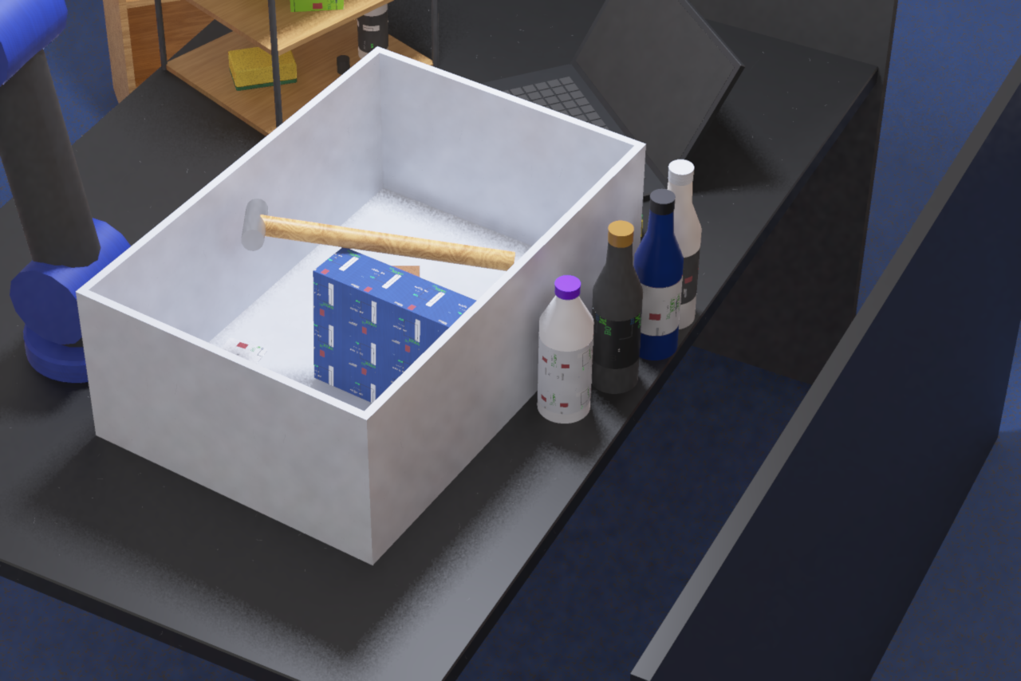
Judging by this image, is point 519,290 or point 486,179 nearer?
point 519,290

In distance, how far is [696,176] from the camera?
3.215 m

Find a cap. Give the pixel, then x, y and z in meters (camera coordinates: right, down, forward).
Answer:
(343, 64), at (-0.239, -0.395, 3.369)

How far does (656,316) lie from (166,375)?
2.000 feet

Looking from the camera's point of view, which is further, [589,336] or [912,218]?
[912,218]

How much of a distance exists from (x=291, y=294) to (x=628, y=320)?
0.470 metres

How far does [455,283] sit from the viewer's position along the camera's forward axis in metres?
3.027

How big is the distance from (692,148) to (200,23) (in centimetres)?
159.0

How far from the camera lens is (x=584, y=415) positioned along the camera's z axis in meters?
2.836

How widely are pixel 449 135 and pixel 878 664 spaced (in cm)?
100.6

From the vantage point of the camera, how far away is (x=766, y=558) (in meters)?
2.518

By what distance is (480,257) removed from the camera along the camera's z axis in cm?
282.4

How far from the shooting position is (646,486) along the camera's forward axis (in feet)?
12.019

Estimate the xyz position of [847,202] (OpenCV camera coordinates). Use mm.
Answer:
(515, -210, 3598)

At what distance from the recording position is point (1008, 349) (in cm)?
358.2

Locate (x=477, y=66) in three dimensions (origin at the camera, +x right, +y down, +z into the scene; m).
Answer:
(-0.048, -0.397, 3.416)

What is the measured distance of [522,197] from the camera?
3.049m

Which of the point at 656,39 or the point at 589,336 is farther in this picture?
the point at 656,39
